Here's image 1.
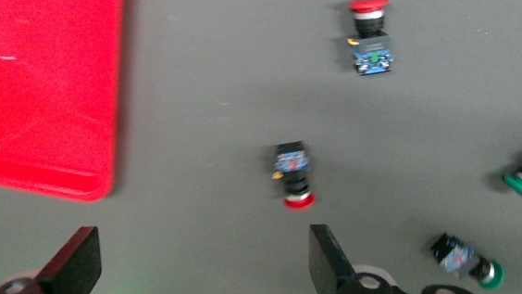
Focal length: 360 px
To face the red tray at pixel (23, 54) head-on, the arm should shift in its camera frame up.
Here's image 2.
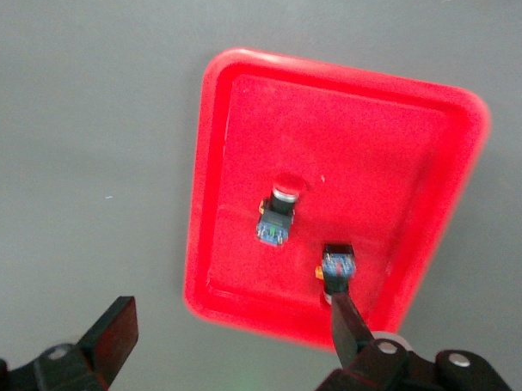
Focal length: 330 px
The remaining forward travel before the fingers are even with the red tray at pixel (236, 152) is 21.4 centimeters.
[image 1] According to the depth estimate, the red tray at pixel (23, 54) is 44.0 centimeters from the camera.
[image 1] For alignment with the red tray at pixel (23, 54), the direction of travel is left.
